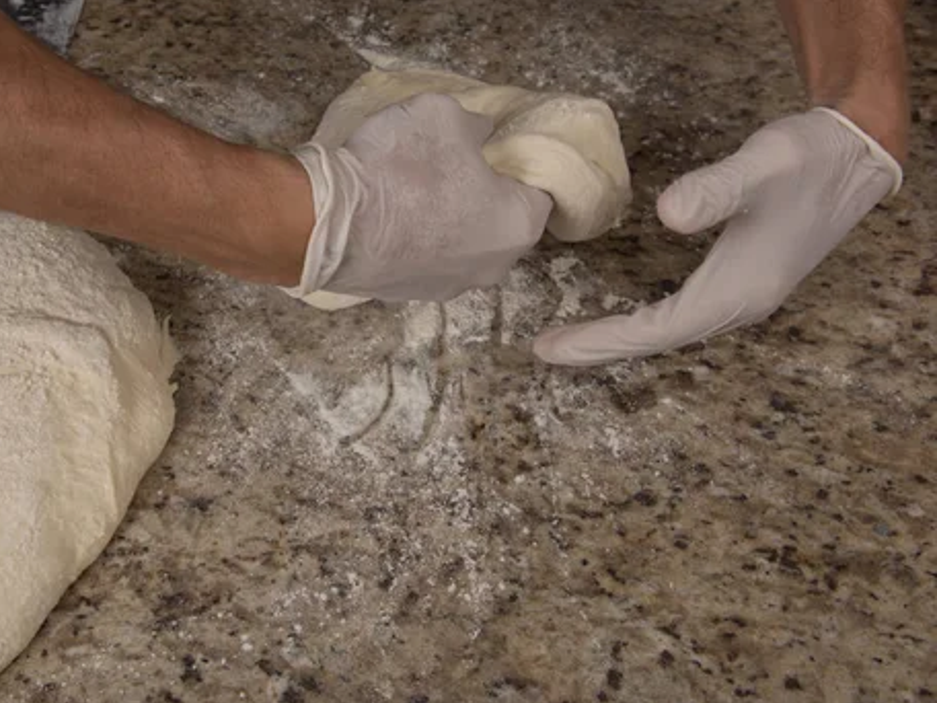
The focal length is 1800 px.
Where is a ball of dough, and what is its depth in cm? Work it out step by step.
Pixel: (512, 149)
Edge pixels: (327, 112), (627, 169)
Span in pixels = sqrt((627 - 327)^2 + (169 - 112)^2) = 305 px
Physical span ≈ 16.2 cm
Distance = focal length * physical span / span in pixels = 1800 * 16.2 / 305 = 95.6 cm
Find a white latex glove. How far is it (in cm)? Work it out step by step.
Pixel: (757, 237)
Edge pixels: (564, 364), (872, 138)
Span in pixels = sqrt((872 - 564)^2 + (364 - 138)^2) = 382 px
Physical span ≈ 19.6 cm
Distance = focal length * physical span / span in pixels = 1800 * 19.6 / 382 = 92.4 cm
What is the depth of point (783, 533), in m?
0.888
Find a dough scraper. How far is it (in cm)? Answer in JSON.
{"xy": [38, 5], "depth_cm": 120.3}
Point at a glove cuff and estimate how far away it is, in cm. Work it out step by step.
Pixel: (325, 223)
Edge pixels: (319, 288), (321, 146)
Span in pixels = sqrt((321 - 319)^2 + (288 - 146)^2) = 142 px
Physical span ≈ 7.0 cm
Distance = focal length * physical span / span in pixels = 1800 * 7.0 / 142 = 88.7 cm
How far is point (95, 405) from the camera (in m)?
0.898
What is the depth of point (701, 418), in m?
0.936
